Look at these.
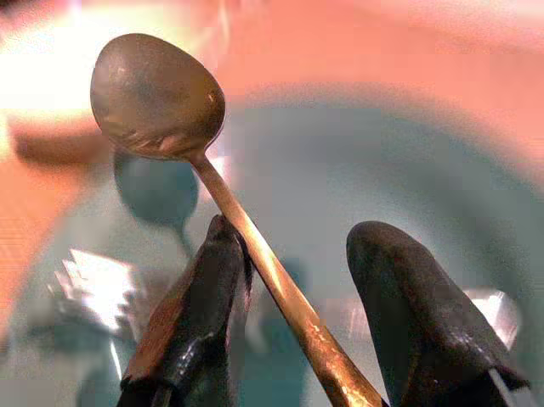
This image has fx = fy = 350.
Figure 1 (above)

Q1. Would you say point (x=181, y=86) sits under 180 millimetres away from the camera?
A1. Yes

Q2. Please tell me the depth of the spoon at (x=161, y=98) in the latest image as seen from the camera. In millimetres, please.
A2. 129

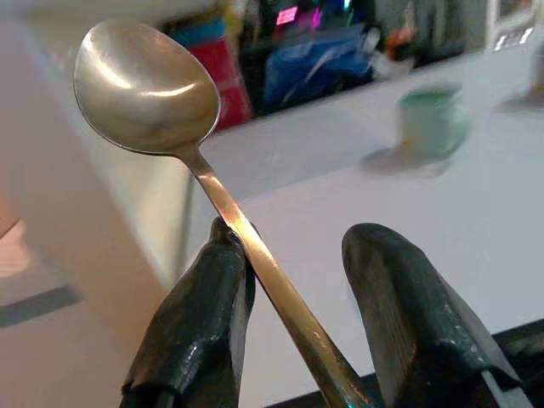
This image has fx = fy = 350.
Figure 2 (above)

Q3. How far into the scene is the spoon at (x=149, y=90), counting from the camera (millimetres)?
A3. 135

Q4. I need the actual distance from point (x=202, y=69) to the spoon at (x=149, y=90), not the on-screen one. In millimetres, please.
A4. 24

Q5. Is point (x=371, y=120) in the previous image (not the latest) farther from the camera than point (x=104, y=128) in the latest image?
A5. Yes

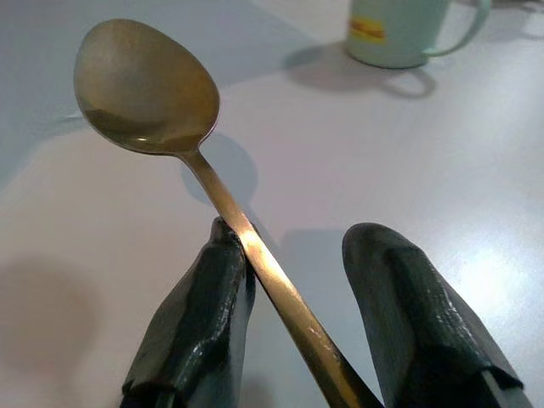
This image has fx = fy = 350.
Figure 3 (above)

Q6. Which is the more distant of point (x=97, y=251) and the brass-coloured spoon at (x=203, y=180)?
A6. point (x=97, y=251)

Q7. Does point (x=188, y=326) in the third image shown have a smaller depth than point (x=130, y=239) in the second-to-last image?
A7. Yes

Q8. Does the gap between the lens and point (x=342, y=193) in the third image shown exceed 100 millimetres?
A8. Yes

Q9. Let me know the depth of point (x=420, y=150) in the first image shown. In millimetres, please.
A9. 162

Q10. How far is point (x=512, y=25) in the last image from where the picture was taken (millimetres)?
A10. 322

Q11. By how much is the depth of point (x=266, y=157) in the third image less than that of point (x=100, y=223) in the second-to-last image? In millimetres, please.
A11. 107

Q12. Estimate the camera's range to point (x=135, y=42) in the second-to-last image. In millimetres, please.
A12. 135

